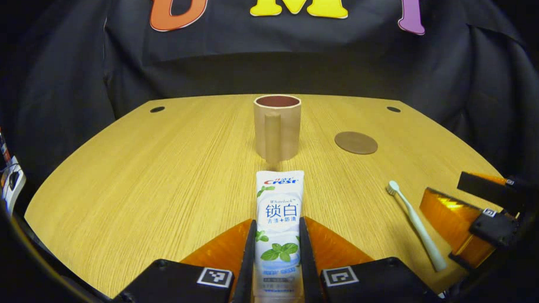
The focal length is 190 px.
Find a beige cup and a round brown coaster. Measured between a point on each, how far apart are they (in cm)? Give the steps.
Beige cup: at (269, 146), depth ≈ 25.3 cm
Round brown coaster: at (358, 143), depth ≈ 33.0 cm
Offset in the image plane ≈ 16.2 cm
Depth offset = 33.0 - 25.3 = 7.7 cm
Total distance = √(offset in the image plane² + depth offset²) = √(16.2² + 7.7²) = 17.9 cm
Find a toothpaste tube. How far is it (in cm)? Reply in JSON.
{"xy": [279, 184], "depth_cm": 14.9}
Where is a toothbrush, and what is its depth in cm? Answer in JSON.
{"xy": [391, 189], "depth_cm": 21.3}
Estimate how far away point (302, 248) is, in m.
0.100
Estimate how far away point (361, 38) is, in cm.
50.6
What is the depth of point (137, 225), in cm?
15.9
